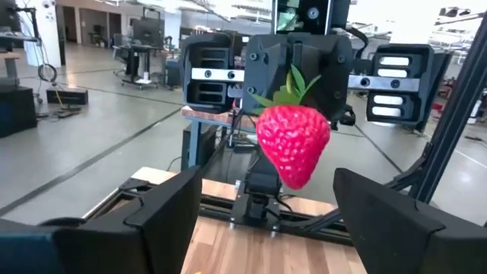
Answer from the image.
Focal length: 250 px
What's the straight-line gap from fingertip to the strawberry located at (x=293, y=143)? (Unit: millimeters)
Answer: approx 23 mm
